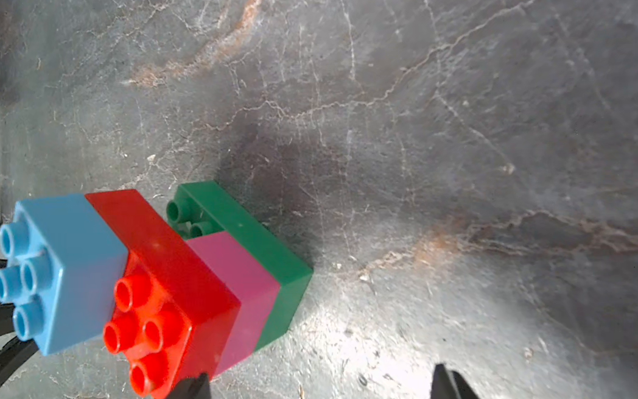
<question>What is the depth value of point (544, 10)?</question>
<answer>10.6 cm</answer>
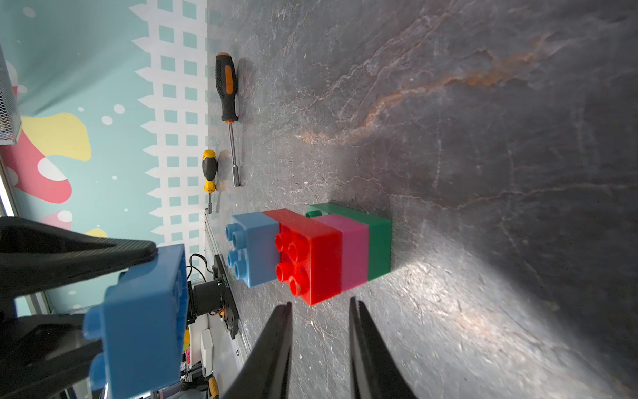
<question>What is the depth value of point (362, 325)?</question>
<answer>8.2 cm</answer>
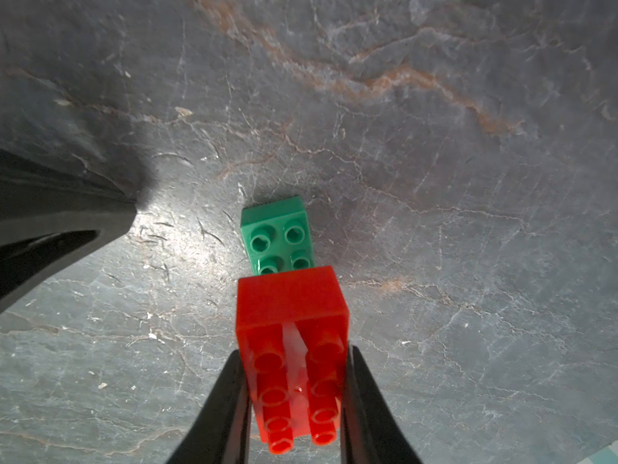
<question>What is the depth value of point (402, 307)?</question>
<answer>18.6 cm</answer>
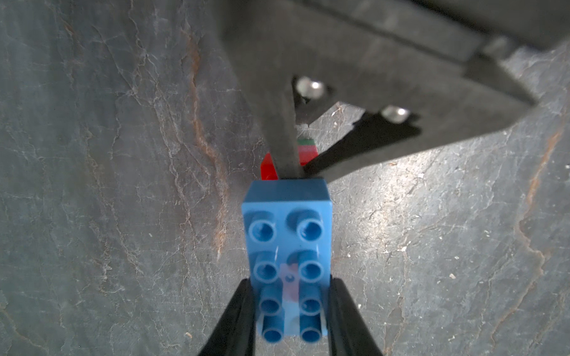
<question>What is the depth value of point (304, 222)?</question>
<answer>7.2 cm</answer>
